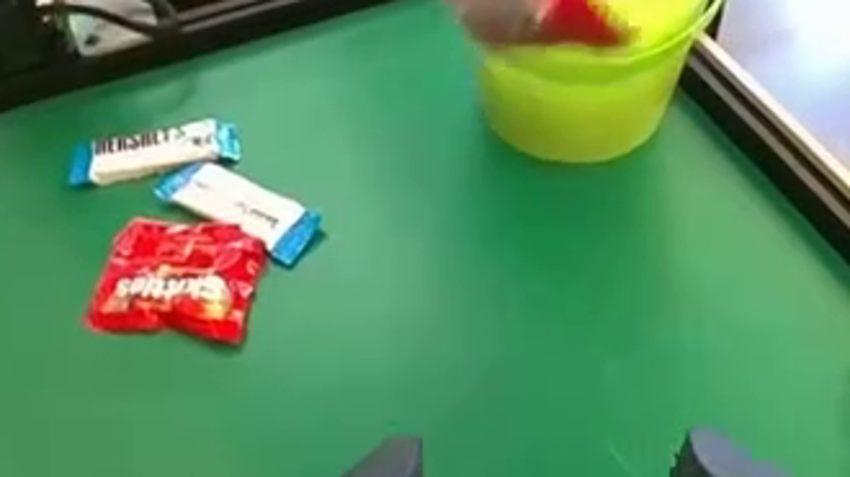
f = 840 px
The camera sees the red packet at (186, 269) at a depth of 419 millimetres.
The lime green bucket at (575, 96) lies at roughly 430 millimetres from the camera.
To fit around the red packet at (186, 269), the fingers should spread 78 millimetres.
